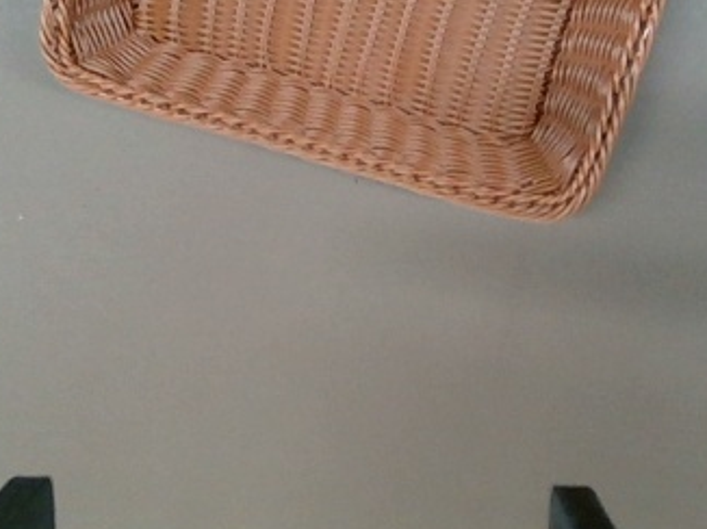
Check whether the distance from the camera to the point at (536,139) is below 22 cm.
no
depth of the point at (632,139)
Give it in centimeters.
Its depth is about 55.2 cm.
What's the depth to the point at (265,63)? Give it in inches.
Somewhere near 21.5 in.
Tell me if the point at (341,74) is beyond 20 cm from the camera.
yes
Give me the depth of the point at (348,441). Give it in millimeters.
The point at (348,441) sits about 635 mm away.
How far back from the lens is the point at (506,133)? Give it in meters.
It's about 0.551 m away.
